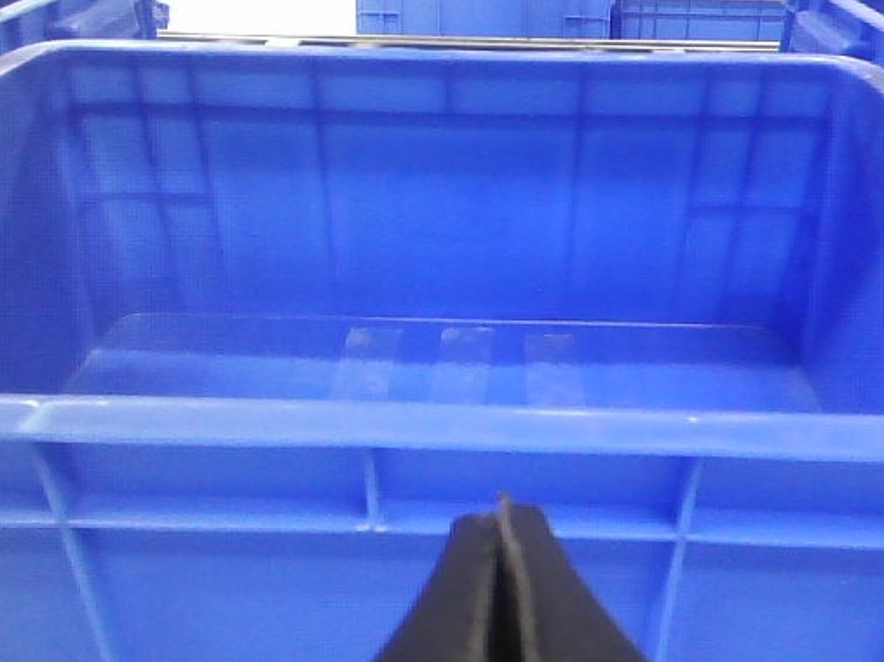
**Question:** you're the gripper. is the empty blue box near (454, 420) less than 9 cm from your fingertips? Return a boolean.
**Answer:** true

